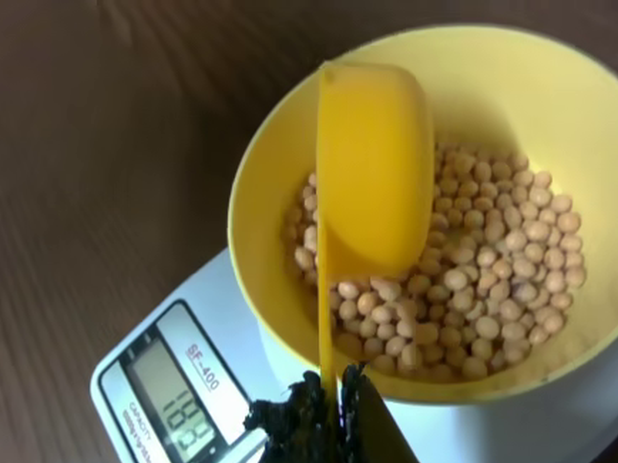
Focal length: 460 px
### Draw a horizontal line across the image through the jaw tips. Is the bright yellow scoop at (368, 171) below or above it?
above

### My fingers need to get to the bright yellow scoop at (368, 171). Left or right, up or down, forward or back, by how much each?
1.1cm right, 4.3cm up, 3.7cm forward

